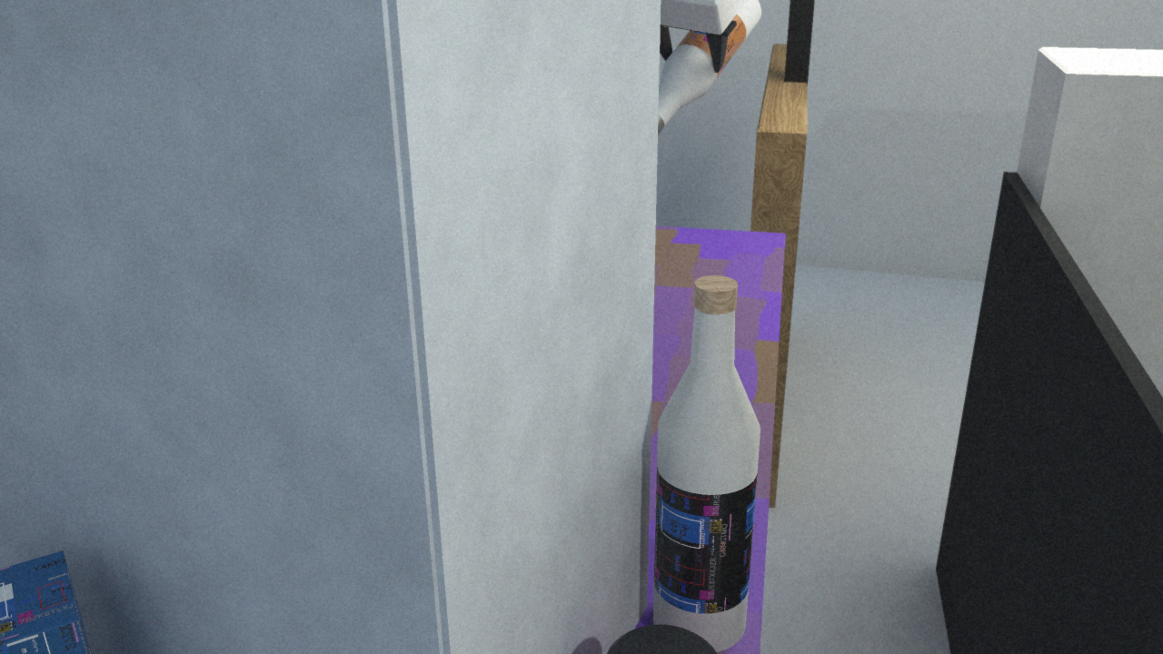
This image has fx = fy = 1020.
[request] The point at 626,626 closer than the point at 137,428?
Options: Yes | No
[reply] No
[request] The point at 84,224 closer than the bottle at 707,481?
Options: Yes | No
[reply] Yes
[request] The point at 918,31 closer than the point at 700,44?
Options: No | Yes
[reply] No
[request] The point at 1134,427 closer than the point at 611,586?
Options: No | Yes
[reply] No
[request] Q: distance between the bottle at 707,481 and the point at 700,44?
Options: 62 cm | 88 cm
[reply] 62 cm
